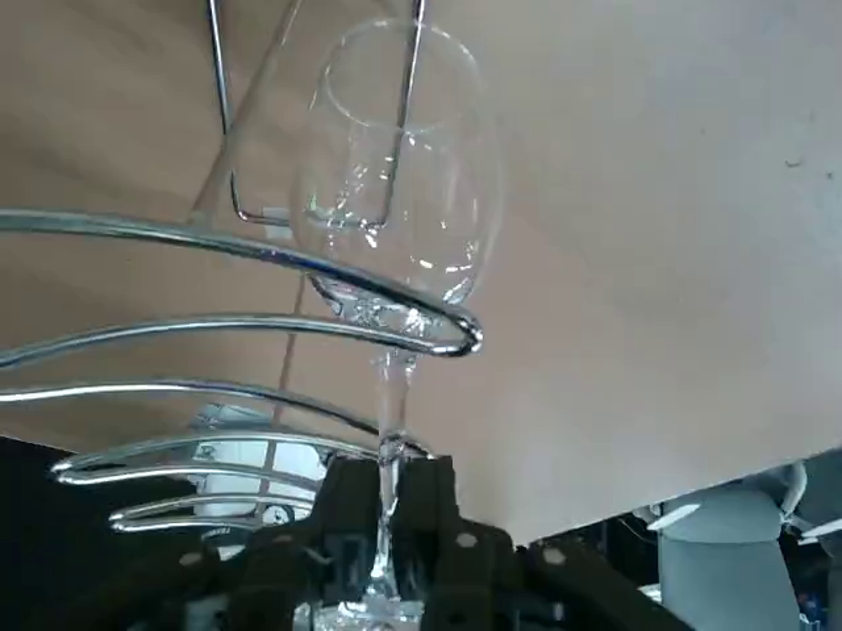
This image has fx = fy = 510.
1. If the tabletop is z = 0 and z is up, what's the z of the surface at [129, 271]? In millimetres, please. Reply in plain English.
It's 0 mm up.
